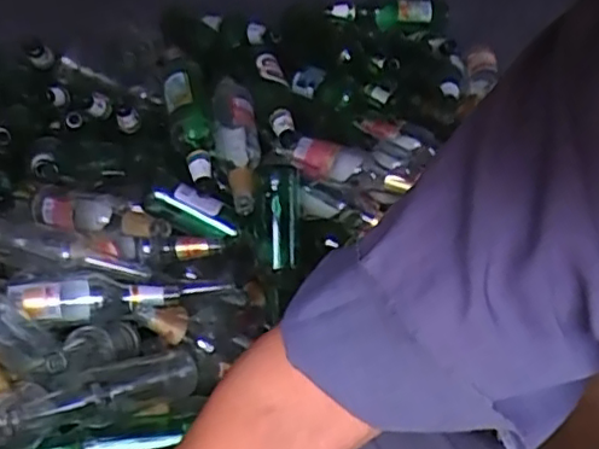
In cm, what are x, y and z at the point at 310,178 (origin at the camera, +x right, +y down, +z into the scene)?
(1.7, -7.2, 105.8)

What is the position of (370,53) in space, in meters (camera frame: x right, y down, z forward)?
(0.126, -0.307, 1.235)

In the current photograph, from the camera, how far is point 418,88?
4.189ft

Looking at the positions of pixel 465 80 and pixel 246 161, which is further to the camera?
pixel 465 80

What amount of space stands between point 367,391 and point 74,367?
0.577 metres

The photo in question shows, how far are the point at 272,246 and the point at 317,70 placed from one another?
1.223ft

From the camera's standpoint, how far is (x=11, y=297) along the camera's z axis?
85.5cm

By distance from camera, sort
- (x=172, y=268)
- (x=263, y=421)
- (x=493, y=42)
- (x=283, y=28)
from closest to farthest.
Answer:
(x=263, y=421)
(x=172, y=268)
(x=283, y=28)
(x=493, y=42)

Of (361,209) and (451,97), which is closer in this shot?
(361,209)

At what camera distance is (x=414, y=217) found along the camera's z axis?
11.21 inches

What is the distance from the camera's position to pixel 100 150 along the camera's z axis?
105.6 cm

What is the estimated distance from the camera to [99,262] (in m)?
0.935

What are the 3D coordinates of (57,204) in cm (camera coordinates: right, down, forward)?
(-35.3, -2.9, 96.1)

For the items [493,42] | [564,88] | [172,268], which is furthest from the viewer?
[493,42]

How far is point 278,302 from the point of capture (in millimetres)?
961

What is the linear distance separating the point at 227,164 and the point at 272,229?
13.1 cm

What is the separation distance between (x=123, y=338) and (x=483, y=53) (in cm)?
97.9

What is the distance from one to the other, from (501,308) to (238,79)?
100.0 cm

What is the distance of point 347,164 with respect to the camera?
3.641ft

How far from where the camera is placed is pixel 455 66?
1.340 m

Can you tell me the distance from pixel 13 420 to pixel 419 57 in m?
0.947

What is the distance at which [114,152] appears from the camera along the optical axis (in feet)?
3.515
